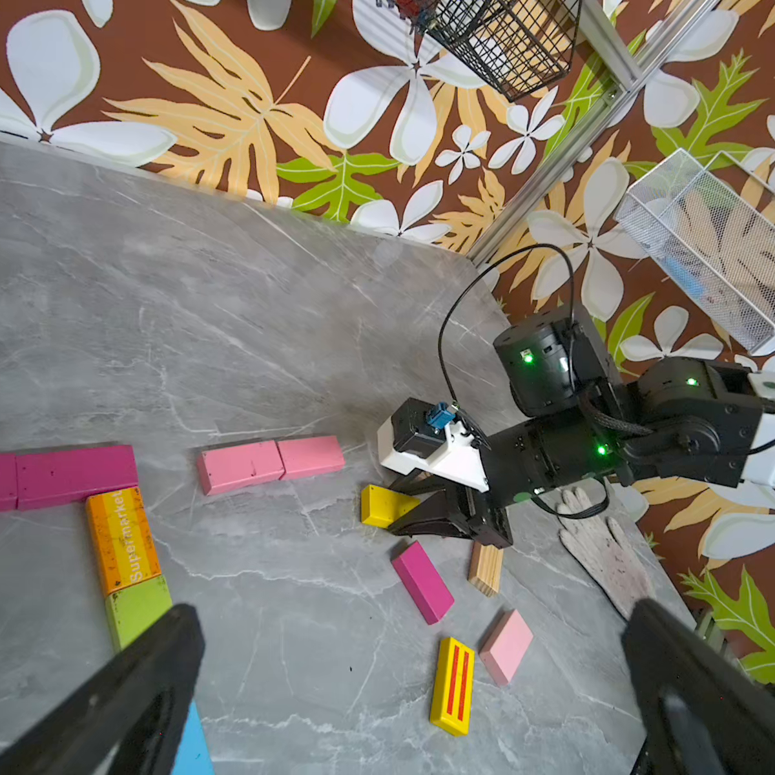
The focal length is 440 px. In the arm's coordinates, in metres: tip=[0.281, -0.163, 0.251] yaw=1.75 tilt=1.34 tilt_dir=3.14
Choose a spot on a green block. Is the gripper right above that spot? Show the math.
Green block: at (137, 611)
Where the gripper would land: (142, 769)
Gap right in the image ≈ -0.033 m
Gap up in the image ≈ 0.062 m
Image right, in the arm's axes = (cos(yaw), sin(yaw)) = (cos(1.75), sin(1.75)) = (-0.178, 0.984)
Image up, in the arm's axes = (-sin(yaw), cos(yaw)) = (-0.984, -0.178)
Move = gap right * image right + gap up * image up = -0.033 * (-0.178, 0.984) + 0.062 * (-0.984, -0.178) = (-0.055, -0.044) m
Target = tip + move = (0.281, -0.163) + (-0.055, -0.044) = (0.226, -0.207) m
Length of the move = sqrt((-0.055)^2 + (-0.044)^2) = 0.070 m
Lined up (within 0.02 m)? 0.070 >= 0.02, so no
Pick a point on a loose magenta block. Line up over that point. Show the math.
Loose magenta block: at (422, 580)
Where the gripper would land: (142, 769)
Gap right in the image ≈ 0.174 m
Gap up in the image ≈ 0.130 m
Image right, in the arm's axes = (cos(yaw), sin(yaw)) = (cos(1.75), sin(1.75)) = (-0.178, 0.984)
Image up, in the arm's axes = (-sin(yaw), cos(yaw)) = (-0.984, -0.178)
Move = gap right * image right + gap up * image up = 0.174 * (-0.178, 0.984) + 0.130 * (-0.984, -0.178) = (-0.159, 0.148) m
Target = tip + move = (0.281, -0.163) + (-0.159, 0.148) = (0.122, -0.015) m
Length of the move = sqrt((-0.159)^2 + 0.148^2) = 0.217 m
Lined up before the move (within 0.02 m)? 0.217 >= 0.02, so no
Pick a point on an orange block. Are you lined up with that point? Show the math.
Orange block: at (124, 540)
Where the gripper would land: (142, 769)
Gap right in the image ≈ -0.055 m
Gap up in the image ≈ 0.096 m
Image right, in the arm's axes = (cos(yaw), sin(yaw)) = (cos(1.75), sin(1.75)) = (-0.178, 0.984)
Image up, in the arm's axes = (-sin(yaw), cos(yaw)) = (-0.984, -0.178)
Move = gap right * image right + gap up * image up = -0.055 * (-0.178, 0.984) + 0.096 * (-0.984, -0.178) = (-0.085, -0.071) m
Target = tip + move = (0.281, -0.163) + (-0.085, -0.071) = (0.196, -0.234) m
Length of the move = sqrt((-0.085)^2 + (-0.071)^2) = 0.111 m
Lined up (within 0.02 m)? 0.111 >= 0.02, so no
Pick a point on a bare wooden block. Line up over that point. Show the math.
Bare wooden block: at (485, 569)
Where the gripper would land: (142, 769)
Gap right in the image ≈ 0.256 m
Gap up in the image ≈ 0.161 m
Image right, in the arm's axes = (cos(yaw), sin(yaw)) = (cos(1.75), sin(1.75)) = (-0.178, 0.984)
Image up, in the arm's axes = (-sin(yaw), cos(yaw)) = (-0.984, -0.178)
Move = gap right * image right + gap up * image up = 0.256 * (-0.178, 0.984) + 0.161 * (-0.984, -0.178) = (-0.204, 0.223) m
Target = tip + move = (0.281, -0.163) + (-0.204, 0.223) = (0.077, 0.060) m
Length of the move = sqrt((-0.204)^2 + 0.223^2) = 0.302 m
Lined up before the move (within 0.02 m)? 0.302 >= 0.02, so no
